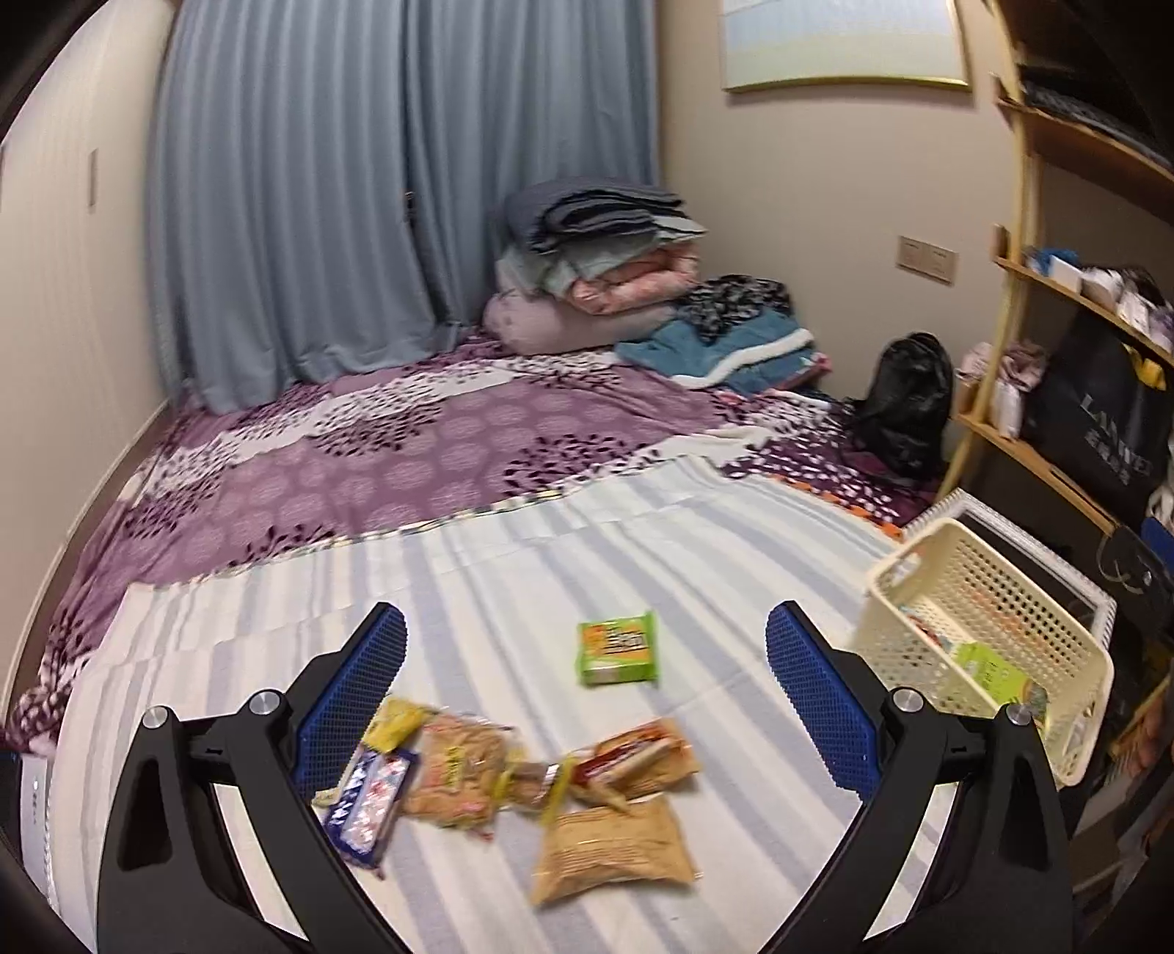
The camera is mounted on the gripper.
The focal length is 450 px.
Poking the blue-and-white bar so it moves toward the image's vertical centre line: right or left side?
Left
Which of the green packet at 618,649 or the blue-and-white bar leaves more empty space between itself and the top of the image?
The blue-and-white bar
To narrow the gap between the green packet at 618,649 and the blue-and-white bar by nudging only the blue-and-white bar, which side of the blue-and-white bar do you touch, right or left, in the camera's view?
Left
To keep a tool well away from the yellow packet at 396,723, on which side of the red-and-tan pack at 637,756 should it wait, right or left in the image?
Right
If the photo were mistakenly rotated 180 degrees and then flipped left-to-right, which side of centre would the black backpack at 906,403 be on, left or right?
Right
